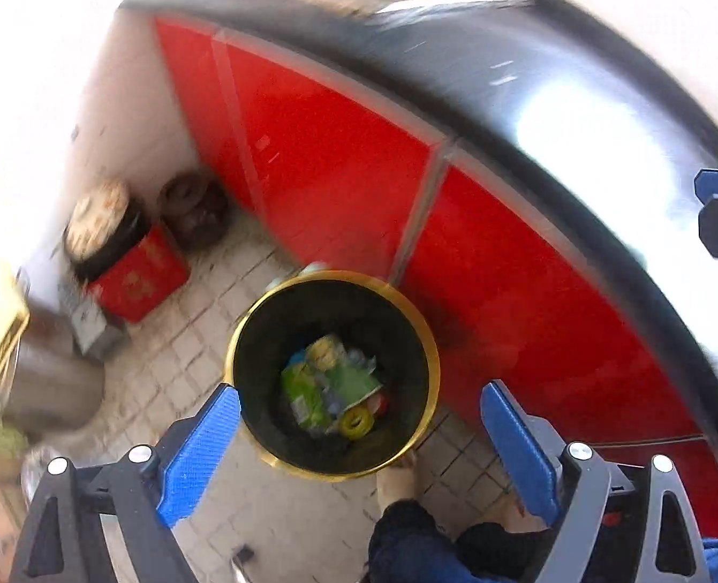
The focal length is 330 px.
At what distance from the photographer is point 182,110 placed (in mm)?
704

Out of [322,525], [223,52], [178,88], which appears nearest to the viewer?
[223,52]

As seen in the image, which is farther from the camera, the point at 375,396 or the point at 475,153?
the point at 375,396

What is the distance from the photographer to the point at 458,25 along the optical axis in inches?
8.54

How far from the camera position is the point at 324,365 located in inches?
21.30

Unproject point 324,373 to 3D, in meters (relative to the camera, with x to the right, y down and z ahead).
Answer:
(-0.058, 0.138, 0.539)

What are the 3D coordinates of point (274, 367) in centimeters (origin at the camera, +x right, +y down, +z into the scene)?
(-13.8, 12.4, 51.7)

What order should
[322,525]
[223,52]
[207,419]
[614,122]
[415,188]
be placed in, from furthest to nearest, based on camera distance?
[322,525], [223,52], [415,188], [614,122], [207,419]

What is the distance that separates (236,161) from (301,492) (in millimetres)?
811

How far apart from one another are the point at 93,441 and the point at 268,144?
0.993 m

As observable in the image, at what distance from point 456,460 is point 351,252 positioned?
62.1 cm

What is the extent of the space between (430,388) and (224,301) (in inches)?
28.40

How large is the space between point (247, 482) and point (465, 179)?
832 millimetres

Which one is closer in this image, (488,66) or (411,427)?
(488,66)

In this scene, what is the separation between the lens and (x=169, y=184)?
813 millimetres

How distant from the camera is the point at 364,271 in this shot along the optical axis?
55.7 centimetres

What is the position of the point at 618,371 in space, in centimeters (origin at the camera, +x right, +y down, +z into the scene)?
(24.1, 7.3, 22.8)

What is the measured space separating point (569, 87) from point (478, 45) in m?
0.084

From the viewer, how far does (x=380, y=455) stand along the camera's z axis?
369 millimetres

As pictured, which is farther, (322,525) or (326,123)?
(322,525)

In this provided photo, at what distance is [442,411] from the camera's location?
2.656ft

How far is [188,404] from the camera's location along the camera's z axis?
774 millimetres

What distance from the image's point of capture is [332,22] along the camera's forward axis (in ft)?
0.656
